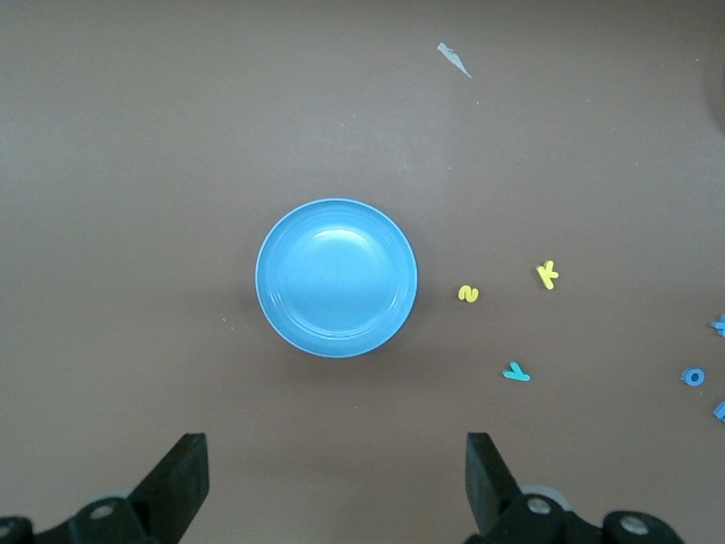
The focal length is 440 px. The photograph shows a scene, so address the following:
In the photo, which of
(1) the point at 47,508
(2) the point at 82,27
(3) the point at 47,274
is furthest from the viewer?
(1) the point at 47,508

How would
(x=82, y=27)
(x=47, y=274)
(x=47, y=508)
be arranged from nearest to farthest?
(x=82, y=27)
(x=47, y=274)
(x=47, y=508)

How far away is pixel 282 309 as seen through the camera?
554 millimetres

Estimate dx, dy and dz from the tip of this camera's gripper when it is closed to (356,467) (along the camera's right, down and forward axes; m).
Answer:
(-0.003, 0.199, 0.436)

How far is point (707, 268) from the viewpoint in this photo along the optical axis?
565 mm

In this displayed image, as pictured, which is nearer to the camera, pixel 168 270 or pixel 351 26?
pixel 351 26

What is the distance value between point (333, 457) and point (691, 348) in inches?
19.78

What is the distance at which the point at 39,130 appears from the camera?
0.535m

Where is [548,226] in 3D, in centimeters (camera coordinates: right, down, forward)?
(23.2, -6.5, 55.5)

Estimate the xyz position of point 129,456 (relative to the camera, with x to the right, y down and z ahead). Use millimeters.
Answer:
(-324, 245, 596)

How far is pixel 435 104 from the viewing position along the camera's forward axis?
1.754ft

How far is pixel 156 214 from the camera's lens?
0.551m

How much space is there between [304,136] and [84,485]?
56.1 centimetres

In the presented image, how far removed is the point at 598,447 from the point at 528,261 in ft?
0.920

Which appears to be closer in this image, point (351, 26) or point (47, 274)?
point (351, 26)

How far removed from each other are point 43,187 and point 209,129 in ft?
0.728

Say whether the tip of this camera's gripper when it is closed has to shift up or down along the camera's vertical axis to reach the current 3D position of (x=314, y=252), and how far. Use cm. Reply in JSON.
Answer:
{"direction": "up", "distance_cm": 9.3}

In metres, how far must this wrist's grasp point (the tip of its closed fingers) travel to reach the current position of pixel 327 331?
0.401

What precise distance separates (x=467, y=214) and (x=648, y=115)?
25.4cm

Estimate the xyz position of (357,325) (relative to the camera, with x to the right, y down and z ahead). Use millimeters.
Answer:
(-11, 63, 564)

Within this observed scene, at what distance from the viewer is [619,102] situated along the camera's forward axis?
0.536 meters

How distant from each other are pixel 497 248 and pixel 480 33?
261 mm

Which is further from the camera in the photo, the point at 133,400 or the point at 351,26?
the point at 133,400

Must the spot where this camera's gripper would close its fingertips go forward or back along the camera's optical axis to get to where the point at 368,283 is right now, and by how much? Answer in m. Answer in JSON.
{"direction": "forward", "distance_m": 0.394}

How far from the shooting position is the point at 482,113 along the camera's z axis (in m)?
0.536

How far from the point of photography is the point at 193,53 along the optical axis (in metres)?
0.524

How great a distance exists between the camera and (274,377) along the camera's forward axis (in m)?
0.581
